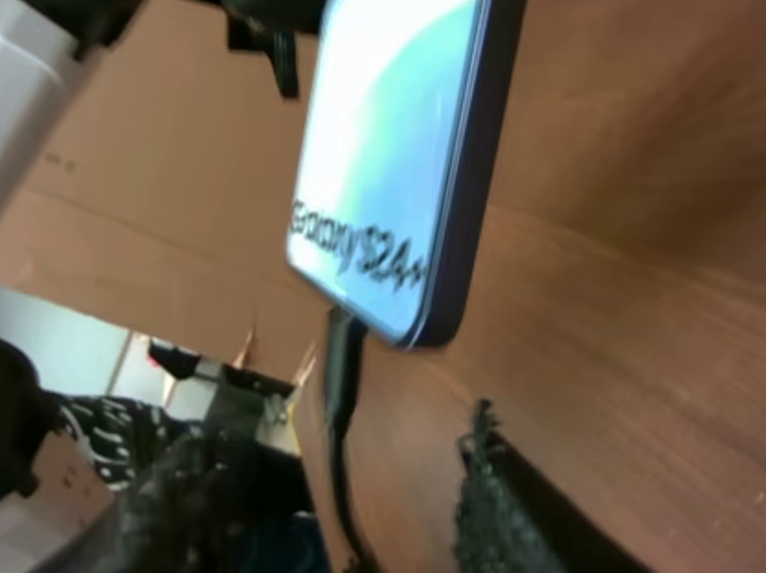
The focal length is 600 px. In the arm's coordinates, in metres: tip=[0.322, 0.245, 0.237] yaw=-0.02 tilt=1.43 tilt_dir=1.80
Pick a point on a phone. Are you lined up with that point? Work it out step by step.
Phone: pixel (425, 10)
Spot straight below the gripper: right of the picture
Error right in the picture ≈ 0.051 m (as if seen from straight overhead; perspective puts the point's pixel left of the landing spot)
Error up in the picture ≈ 0.053 m
Picture right, in the arm's axes = (cos(yaw), sin(yaw)) = (cos(-0.02), sin(-0.02)) = (1.000, -0.020)
Picture up, in the arm's axes = (-sin(yaw), cos(yaw)) = (0.020, 1.000)
Move = error right · picture right + error up · picture up = 0.051 · (1.000, -0.020) + 0.053 · (0.020, 1.000) = (0.052, 0.052) m
Goal = tip + move = (0.322, 0.245) + (0.052, 0.052) = (0.374, 0.297) m
Length of the move = √(0.052² + 0.052²) = 0.074 m
Lined up (within 0.02 m)? 0.074 ≥ 0.02, so no
